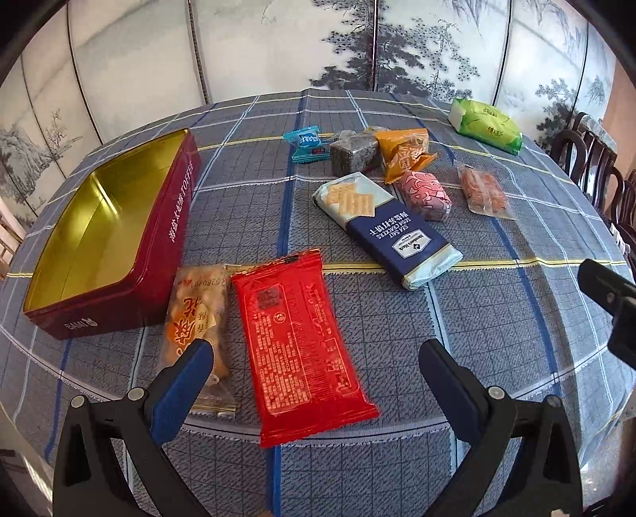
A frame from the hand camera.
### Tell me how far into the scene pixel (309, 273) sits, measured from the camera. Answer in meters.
0.156

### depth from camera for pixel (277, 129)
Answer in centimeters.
31.8

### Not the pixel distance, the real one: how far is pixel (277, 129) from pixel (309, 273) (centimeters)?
27.1

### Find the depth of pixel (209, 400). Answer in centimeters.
11.2

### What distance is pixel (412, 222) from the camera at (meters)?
0.175

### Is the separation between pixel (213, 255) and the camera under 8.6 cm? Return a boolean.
false

